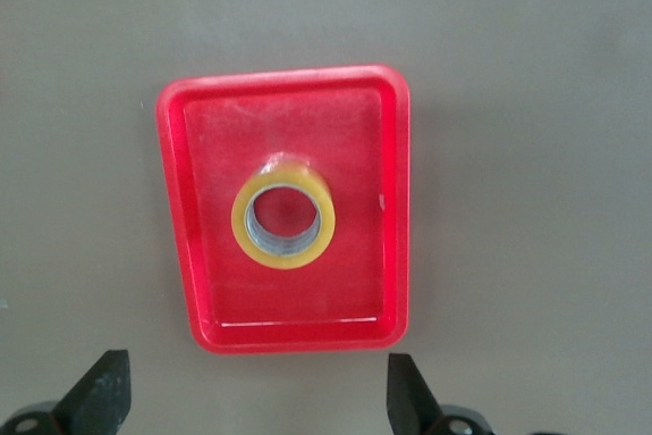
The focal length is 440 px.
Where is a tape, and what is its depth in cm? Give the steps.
Pixel: (272, 250)
Edge pixels: (241, 246), (328, 188)
Span in the image = sqrt((328 - 241)^2 + (246 - 188)^2) = 105 px
Actual span: about 11.5 cm
Depth = focal length * actual span / span in the image = 440 * 11.5 / 105 = 48.2 cm
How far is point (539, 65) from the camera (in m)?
0.46
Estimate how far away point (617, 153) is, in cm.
48.2
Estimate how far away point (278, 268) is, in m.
0.49
